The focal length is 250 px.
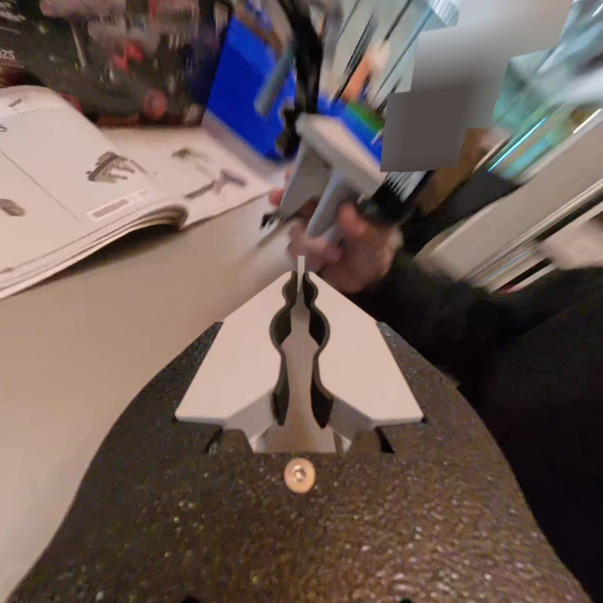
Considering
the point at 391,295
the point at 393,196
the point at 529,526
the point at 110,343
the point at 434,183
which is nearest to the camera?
the point at 529,526

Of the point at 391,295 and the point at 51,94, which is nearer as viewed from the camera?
the point at 51,94

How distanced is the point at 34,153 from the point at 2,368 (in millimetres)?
142

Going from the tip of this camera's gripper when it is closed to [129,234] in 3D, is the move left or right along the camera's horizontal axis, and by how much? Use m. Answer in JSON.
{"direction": "left", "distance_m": 0.133}

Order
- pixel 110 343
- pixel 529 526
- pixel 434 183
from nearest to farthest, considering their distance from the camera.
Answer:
pixel 529 526 < pixel 110 343 < pixel 434 183

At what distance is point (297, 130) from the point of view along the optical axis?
11.6 cm

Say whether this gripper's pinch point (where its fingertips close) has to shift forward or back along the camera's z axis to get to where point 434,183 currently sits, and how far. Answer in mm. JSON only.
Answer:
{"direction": "forward", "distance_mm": 811}

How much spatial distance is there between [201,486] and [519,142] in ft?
18.09

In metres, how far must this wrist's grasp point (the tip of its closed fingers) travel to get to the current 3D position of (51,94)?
0.24

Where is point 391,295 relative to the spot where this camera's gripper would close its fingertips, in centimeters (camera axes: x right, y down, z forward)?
(10.6, 0.7, 14.6)

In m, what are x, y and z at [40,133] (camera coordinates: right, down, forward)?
(-0.176, -0.114, 0.171)

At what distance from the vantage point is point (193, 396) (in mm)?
69

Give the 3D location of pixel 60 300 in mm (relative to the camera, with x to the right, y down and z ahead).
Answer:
(-136, 0, 143)

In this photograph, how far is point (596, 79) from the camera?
2.95 meters

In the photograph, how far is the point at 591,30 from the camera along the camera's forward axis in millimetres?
2735

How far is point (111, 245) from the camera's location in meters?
0.18

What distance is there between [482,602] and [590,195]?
4.52 m

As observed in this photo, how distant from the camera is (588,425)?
19.1cm

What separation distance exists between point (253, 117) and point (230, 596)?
1.655ft

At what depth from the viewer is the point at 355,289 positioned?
256 mm

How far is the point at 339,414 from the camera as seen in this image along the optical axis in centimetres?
6.9

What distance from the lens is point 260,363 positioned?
0.260ft

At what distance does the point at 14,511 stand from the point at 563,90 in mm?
5671

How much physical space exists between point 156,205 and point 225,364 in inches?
6.34

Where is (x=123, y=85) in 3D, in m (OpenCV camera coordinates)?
(-0.171, -0.207, 0.243)

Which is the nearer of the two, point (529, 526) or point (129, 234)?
point (529, 526)

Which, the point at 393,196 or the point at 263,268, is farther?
the point at 263,268
